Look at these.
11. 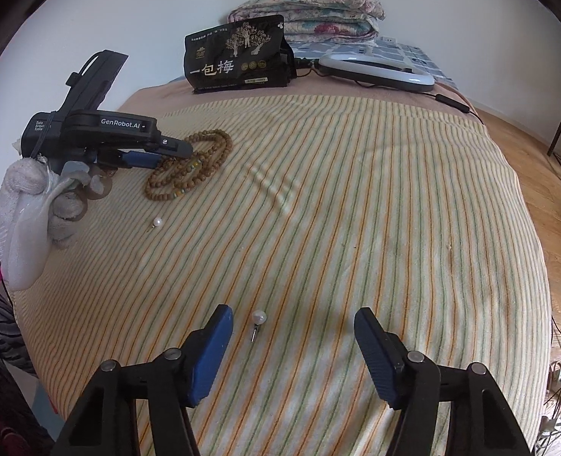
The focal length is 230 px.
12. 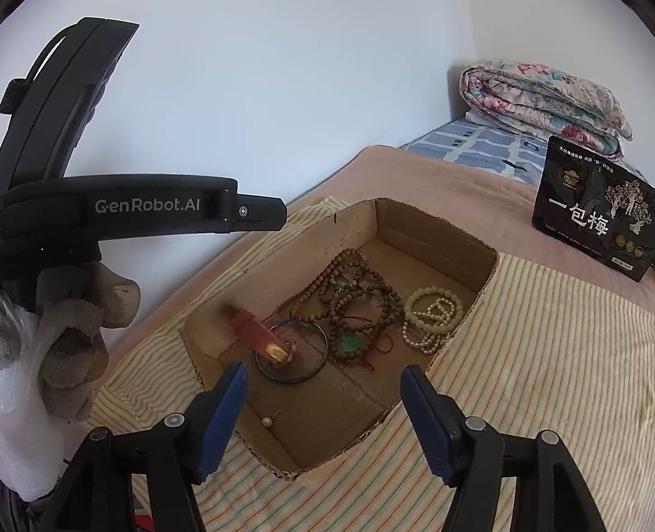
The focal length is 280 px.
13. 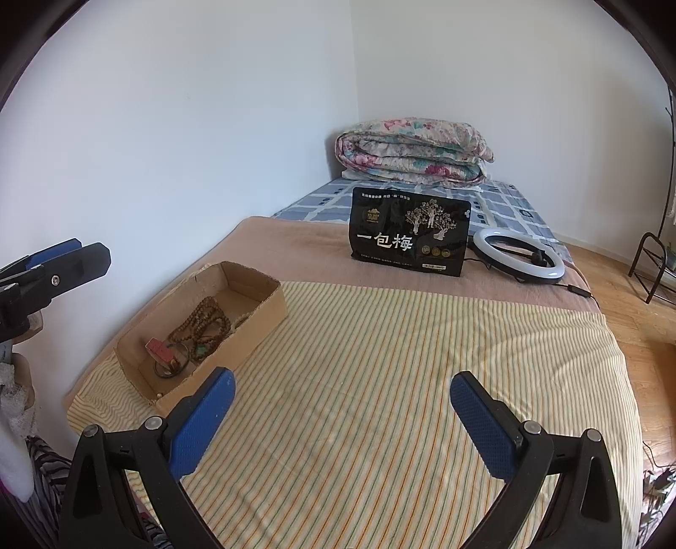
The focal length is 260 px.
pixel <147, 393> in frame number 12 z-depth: 23.2 cm.
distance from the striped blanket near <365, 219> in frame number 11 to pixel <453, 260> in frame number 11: 7.6 cm.
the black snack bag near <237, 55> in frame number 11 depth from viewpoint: 36.5 cm.
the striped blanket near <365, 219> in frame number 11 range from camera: 16.9 cm.
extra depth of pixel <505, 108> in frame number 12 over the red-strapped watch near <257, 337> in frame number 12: 55.5 cm.
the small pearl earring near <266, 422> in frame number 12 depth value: 19.8 cm.
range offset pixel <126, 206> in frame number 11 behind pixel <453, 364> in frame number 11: 13.5 cm.
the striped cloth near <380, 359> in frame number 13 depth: 33.6 cm.
